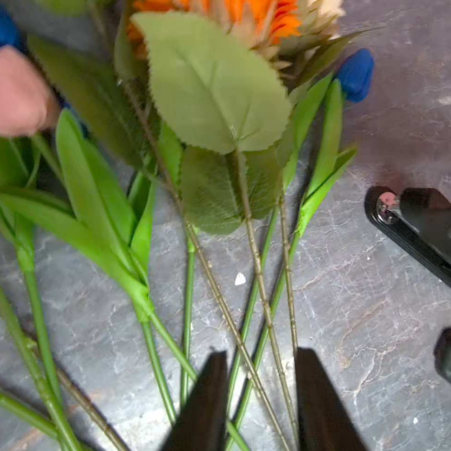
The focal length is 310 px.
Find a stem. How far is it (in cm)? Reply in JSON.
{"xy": [239, 156], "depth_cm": 19.3}
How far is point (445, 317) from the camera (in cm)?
32.1
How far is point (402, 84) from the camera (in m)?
0.335
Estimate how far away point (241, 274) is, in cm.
24.4
